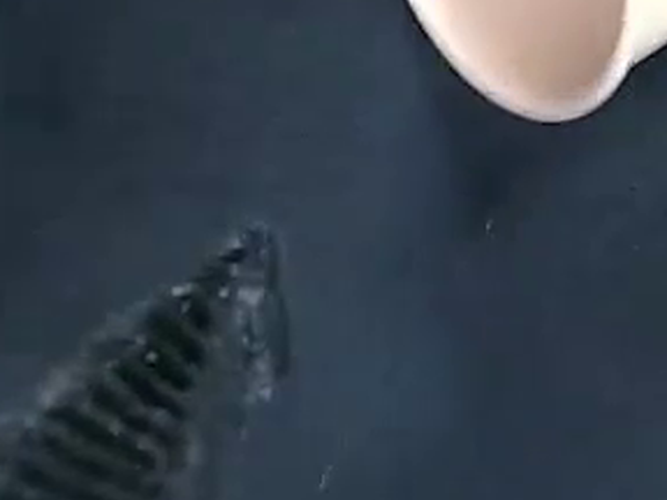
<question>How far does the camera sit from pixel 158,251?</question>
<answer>208mm</answer>
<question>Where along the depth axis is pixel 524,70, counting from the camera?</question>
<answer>188mm</answer>
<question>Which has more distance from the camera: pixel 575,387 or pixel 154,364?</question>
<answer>pixel 575,387</answer>
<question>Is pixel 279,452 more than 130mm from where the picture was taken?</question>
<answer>yes</answer>
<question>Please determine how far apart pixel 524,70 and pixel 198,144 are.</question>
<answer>65mm</answer>
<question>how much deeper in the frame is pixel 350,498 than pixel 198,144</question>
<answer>33mm</answer>
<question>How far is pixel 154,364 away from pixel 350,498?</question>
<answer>135mm</answer>
